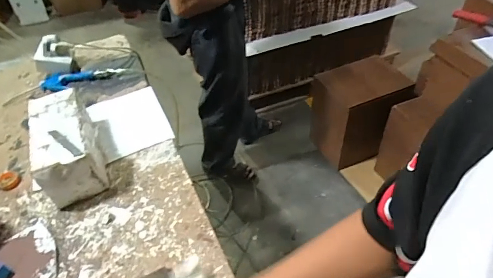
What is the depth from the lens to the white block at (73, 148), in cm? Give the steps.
Edges: (46, 95), (78, 200)
True size parallel to the image plane: about 22.2 cm
Apparent size = sqrt((78 - 46)^2 + (200 - 95)^2) = 110 px
Focal length: about 370 px
Distance from the camera = focal length * true size / apparent size = 370 * 22.2 / 110 = 74.7 cm
